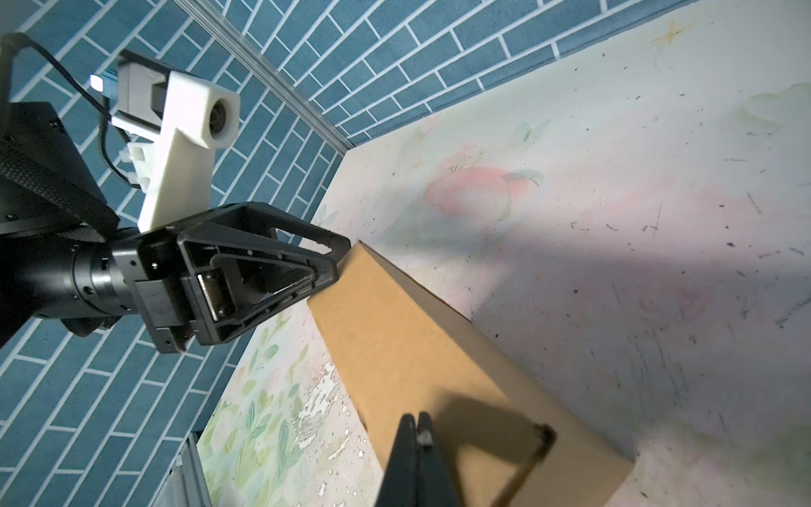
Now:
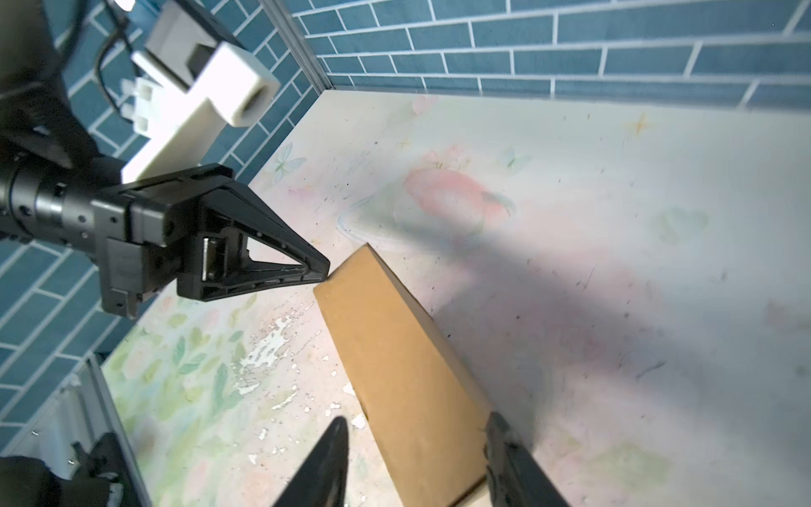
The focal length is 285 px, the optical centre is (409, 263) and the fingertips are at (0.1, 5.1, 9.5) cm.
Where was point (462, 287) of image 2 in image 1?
[501, 277]
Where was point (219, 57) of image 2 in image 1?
[172, 87]
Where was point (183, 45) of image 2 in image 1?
[143, 93]
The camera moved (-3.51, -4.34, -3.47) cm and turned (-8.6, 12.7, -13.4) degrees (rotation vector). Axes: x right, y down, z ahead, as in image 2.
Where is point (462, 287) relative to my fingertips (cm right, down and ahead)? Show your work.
Match in image 1: (501, 277)
Lens distortion: small
With the camera's turn undone = (501, 277) rotated by (8.6, -12.7, 13.4) degrees = (435, 248)
Parallax in y = 248 - 287 = -39 px
Pixels from centre = 248 - 263 = -15 px
Depth = (focal length * move down - pixels from centre * move ahead) / parallax = (285 * (-4.34) - (-15) * (-3.47)) / (-39) = (-1236.9 - 52.05) / (-39) = -1288.95 / (-39) = 33.1 cm
Right of the camera: about 6.2 cm
Down from the camera: about 2.6 cm
From the fingertips = (right, down, depth) - fingertips = (6.2, 2.6, 33.1) - (0.1, 5.1, 9.5) = (6.1, -2.5, 23.6) cm
Between the fingers? no
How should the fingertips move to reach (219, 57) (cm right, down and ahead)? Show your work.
Match in image 1: (172, 87)
Lens distortion: small
With the camera's turn undone = (172, 87) rotated by (8.6, -12.7, 13.4) degrees = (66, -124)
Parallax in y = -124 - 57 = -181 px
Pixels from centre = -124 - 263 = -387 px
Depth = (focal length * move down - pixels from centre * move ahead) / parallax = (285 * (-4.34) - (-387) * (-3.47)) / (-181) = (-1236.9 - 1342.89) / (-181) = -2579.79 / (-181) = 14.3 cm
Right of the camera: about -9.5 cm
Down from the camera: about -9.7 cm
From the fingertips = (right, down, depth) - fingertips = (-9.5, -9.7, 14.3) - (0.1, 5.1, 9.5) = (-9.6, -14.8, 4.8) cm
Between the fingers? no
